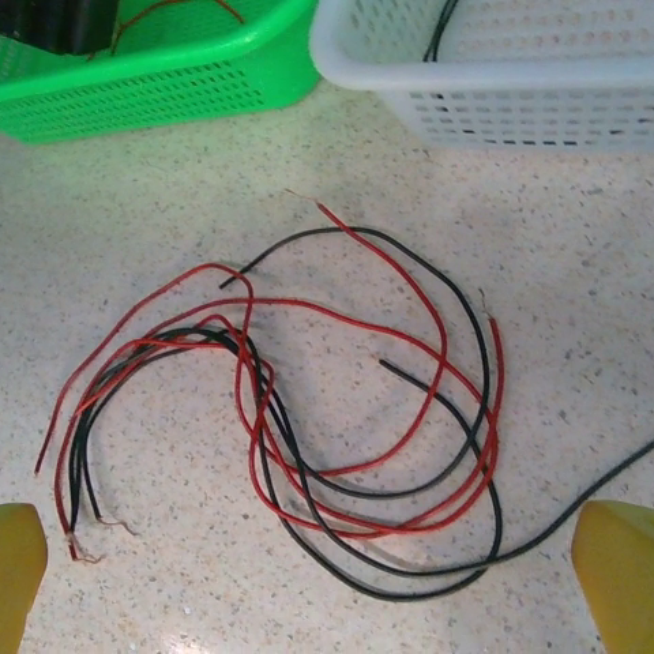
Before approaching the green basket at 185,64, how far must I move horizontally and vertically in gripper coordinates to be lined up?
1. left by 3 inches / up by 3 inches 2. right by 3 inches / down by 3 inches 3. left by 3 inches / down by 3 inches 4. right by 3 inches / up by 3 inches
1
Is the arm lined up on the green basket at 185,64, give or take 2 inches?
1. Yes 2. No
2
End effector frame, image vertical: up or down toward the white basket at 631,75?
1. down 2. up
2
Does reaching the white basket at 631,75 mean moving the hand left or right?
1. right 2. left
1
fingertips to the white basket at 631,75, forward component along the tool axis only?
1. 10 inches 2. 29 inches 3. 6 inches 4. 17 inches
3
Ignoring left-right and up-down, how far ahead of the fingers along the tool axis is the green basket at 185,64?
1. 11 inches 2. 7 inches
1
